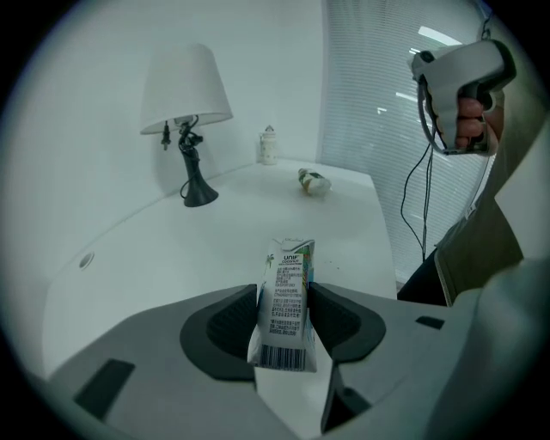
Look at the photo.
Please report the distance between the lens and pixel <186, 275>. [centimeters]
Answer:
15.1 cm
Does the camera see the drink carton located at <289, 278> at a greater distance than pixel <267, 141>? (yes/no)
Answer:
no
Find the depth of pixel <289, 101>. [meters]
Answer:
0.614 m
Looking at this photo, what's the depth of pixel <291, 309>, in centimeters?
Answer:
7.9 cm
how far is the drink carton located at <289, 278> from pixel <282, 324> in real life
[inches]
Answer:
1.3 in
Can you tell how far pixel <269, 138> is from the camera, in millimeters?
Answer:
588 mm
